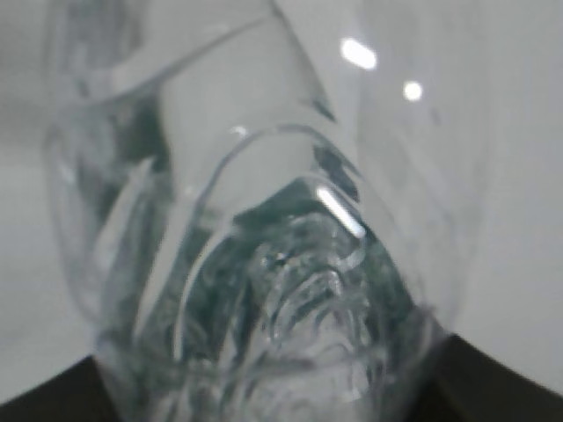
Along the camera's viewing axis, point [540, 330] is 385 millimeters out.
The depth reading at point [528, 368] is 394 millimeters.
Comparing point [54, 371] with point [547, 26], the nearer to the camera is point [54, 371].
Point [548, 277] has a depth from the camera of 380 millimeters.
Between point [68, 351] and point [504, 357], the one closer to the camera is point [68, 351].
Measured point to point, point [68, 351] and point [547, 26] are 423 millimeters apart.
